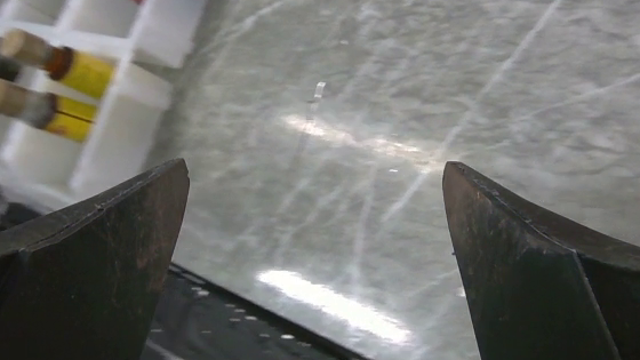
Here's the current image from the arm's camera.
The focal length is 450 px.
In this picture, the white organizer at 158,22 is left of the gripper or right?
Left.
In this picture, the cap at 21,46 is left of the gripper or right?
Left.
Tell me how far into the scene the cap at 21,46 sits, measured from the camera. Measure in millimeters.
About 388 millimeters.
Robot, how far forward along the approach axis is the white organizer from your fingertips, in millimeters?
About 292 millimeters.
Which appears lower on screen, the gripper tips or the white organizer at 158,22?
The gripper tips.
